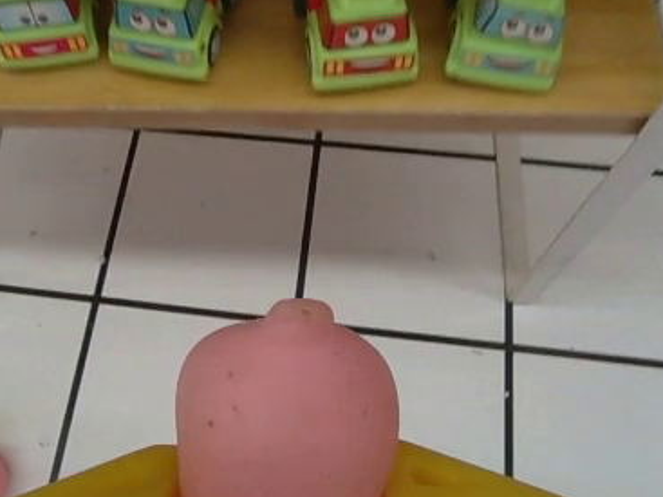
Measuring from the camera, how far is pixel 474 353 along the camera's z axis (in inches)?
13.50

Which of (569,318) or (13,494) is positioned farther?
(569,318)

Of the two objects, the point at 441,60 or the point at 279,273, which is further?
the point at 279,273

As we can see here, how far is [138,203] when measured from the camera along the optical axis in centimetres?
36.7

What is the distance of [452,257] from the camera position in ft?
1.18

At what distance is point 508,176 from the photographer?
0.38m

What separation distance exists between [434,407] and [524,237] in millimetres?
97

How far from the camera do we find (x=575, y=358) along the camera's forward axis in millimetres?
343

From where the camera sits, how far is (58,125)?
0.687 feet

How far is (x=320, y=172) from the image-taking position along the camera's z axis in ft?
1.24

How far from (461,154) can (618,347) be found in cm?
12.1

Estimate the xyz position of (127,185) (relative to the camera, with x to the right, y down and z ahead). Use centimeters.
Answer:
(-10.9, -3.4, 37.2)

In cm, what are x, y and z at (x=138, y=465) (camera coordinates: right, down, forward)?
(-2.2, 2.5, 8.2)

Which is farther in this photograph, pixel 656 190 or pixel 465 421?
pixel 656 190

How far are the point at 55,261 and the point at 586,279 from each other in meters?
0.26

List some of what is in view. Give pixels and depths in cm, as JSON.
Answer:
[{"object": "pink pig", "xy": [288, 409], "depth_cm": 7.8}]

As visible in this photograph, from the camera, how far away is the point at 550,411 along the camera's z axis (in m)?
0.33

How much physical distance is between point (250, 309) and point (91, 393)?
3.33 inches
